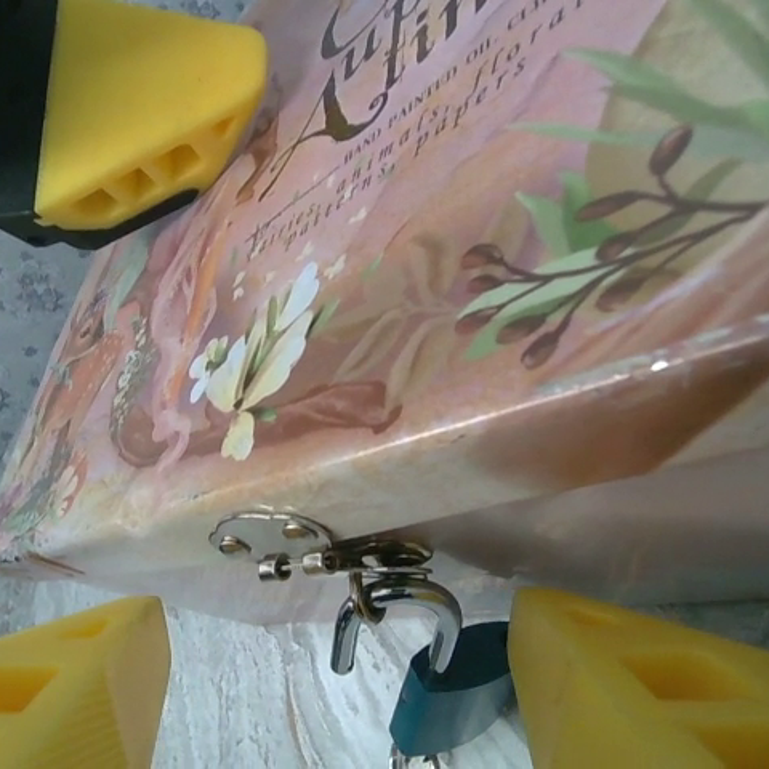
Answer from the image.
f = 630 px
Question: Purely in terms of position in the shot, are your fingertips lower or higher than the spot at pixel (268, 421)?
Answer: lower

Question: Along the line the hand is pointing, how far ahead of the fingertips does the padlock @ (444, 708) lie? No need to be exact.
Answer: 1 cm

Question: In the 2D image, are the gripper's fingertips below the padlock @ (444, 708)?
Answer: no

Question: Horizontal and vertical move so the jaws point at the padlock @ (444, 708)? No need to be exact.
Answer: 2 cm to the right, then 3 cm down

